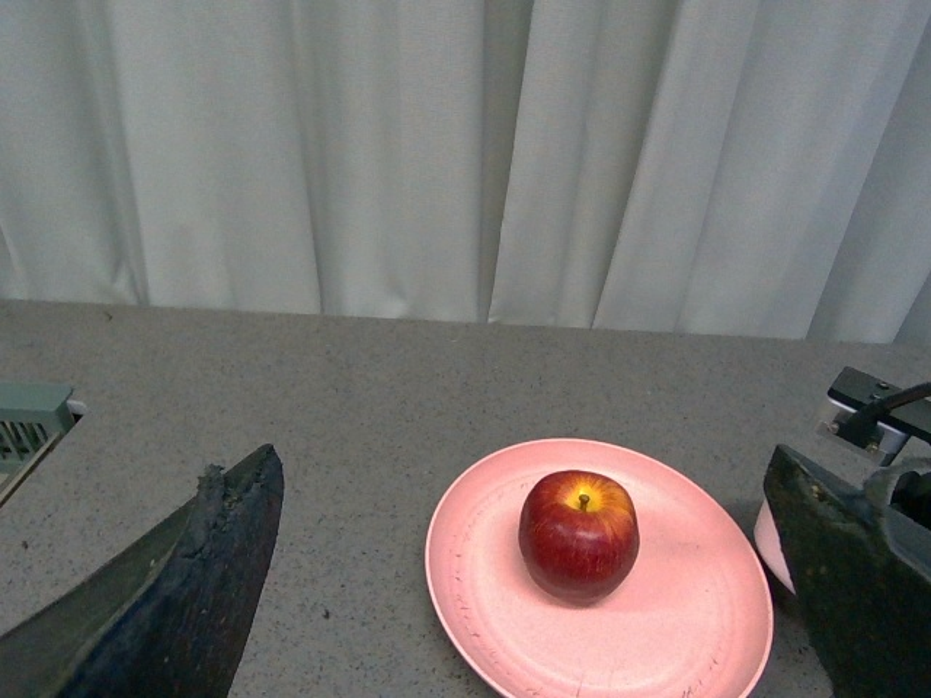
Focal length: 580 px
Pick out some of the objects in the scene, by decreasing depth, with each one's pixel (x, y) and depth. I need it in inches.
white curtain: [761, 167], 23.5 in
gray-green plastic basket: [34, 416], 20.9 in
pink plate: [693, 617], 15.0 in
red apple: [578, 534], 13.7 in

